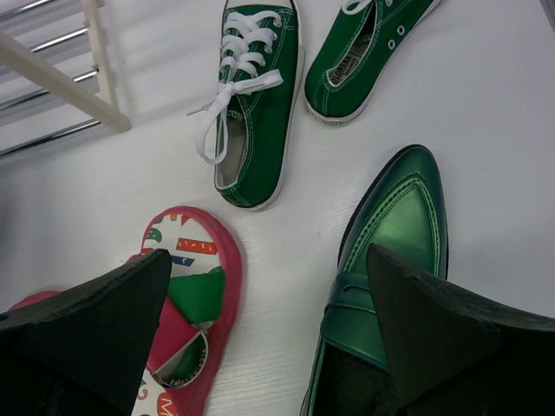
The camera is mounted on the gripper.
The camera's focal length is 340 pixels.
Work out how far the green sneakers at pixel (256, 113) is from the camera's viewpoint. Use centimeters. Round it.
32 cm

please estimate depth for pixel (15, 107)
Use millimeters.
420 mm

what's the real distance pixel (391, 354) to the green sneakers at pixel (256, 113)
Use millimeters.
255 mm

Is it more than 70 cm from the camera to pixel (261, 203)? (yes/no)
no

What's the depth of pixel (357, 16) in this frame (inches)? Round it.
12 in

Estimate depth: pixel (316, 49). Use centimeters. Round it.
37 cm

